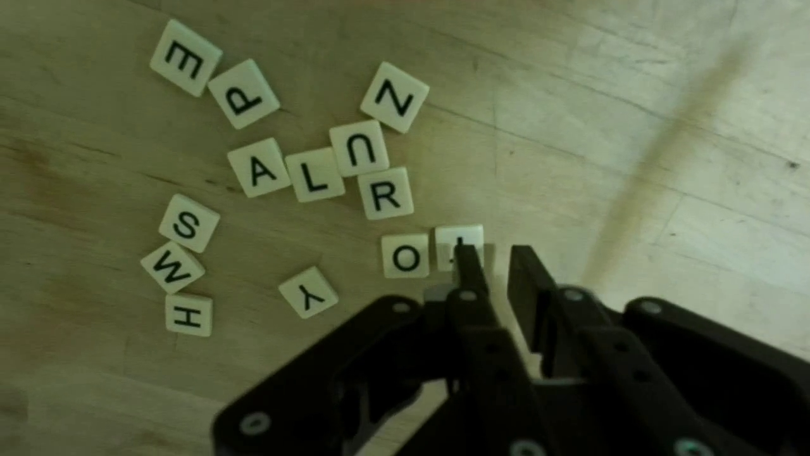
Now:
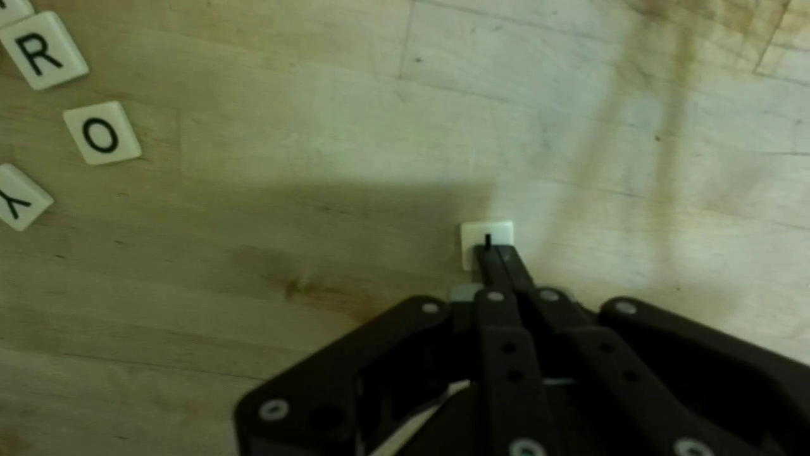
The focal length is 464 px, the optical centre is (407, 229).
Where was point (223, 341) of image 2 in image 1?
hidden
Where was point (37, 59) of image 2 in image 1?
[381, 199]
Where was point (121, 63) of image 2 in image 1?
[439, 206]
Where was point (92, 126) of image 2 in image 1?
[402, 251]
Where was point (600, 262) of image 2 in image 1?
hidden
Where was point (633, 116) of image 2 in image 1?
out of view
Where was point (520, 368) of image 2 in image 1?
on the gripper
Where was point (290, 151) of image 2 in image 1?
hidden
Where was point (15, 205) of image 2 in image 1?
[310, 299]
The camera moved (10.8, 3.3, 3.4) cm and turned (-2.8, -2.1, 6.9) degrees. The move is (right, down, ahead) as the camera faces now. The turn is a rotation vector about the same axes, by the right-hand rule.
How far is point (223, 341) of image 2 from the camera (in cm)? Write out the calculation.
In image 1: hidden, so can't triangulate
Depth ≈ 19.5 cm
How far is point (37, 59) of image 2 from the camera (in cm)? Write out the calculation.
In image 1: (381, 199)
Lens distortion: small
Corrected for the turn = (381, 199) rotated by (2.8, 2.1, -6.9) degrees = (393, 179)
Disparity in x = 393 − 37 = 356 px
Pixels from centre = 393 − 407 = -14 px
Depth = (focal length × move right − pixels from centre × move ahead) / disparity = (464 × 10.8 − (-14) × 3.4) / 356 = (5011.2 − (-47.6)) / 356 = 5058.8 / 356 = 14.2 cm
